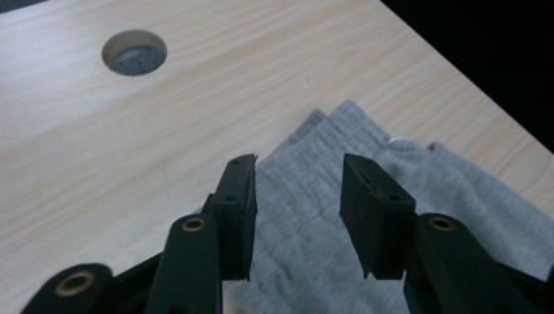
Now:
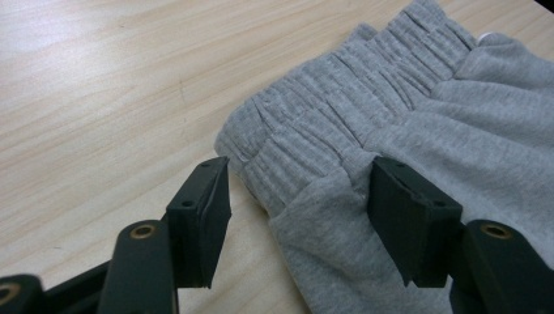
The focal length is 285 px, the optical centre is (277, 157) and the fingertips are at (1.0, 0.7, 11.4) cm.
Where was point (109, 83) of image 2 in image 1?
[102, 165]
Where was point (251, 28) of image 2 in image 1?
[223, 107]
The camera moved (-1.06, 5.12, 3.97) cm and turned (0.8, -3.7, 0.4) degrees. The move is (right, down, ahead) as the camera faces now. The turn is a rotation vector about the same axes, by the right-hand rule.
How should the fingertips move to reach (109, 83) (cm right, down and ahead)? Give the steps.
In image 1: (102, 165)
Lens distortion: small
Corrected for the turn = (102, 165) rotated by (-0.8, 3.7, -0.4) degrees = (126, 170)
Parallax in y = 170 − 83 = 87 px
Pixels from centre = 170 − 157 = 13 px
Depth = (focal length × move down − pixels from centre × move ahead) ÷ parallax = (285 × 5.12 − 13 × 3.97) ÷ 87 = (1459.2 − 51.61) ÷ 87 = 1407.59 ÷ 87 = 16.2 cm
Right of the camera ≈ -9.7 cm
Down from the camera ≈ -4.3 cm
Offset = (right, down, depth) − fingertips = (-9.7, -4.3, 16.2) − (1.0, 0.7, 11.4) = (-10.7, -5.0, 4.8) cm
Between the fingers? no
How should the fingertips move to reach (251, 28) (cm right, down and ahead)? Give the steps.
In image 1: (223, 107)
Lens distortion: small
Corrected for the turn = (223, 107) rotated by (-0.8, 3.7, -0.4) degrees = (242, 112)
Parallax in y = 112 − 28 = 84 px
Pixels from centre = 112 − 157 = -45 px
Depth = (focal length × move down − pixels from centre × move ahead) ÷ parallax = (285 × 5.12 − (-45) × 3.97) ÷ 84 = (1459.2 − (-178.65)) ÷ 84 = 1637.85 ÷ 84 = 19.5 cm
Right of the camera = (x − centre x) × depth ÷ focal length = (251 − 277) × 19.5 ÷ 285 = -1.8 cm
Down from the camera = (y − centre y) × depth ÷ focal length = (28 − 157) × 19.5 ÷ 285 = -8.8 cm
Offset = (right, down, depth) − fingertips = (-1.8, -8.8, 19.5) − (1.0, 0.7, 11.4) = (-2.8, -9.5, 8.1) cm
Between the fingers? no
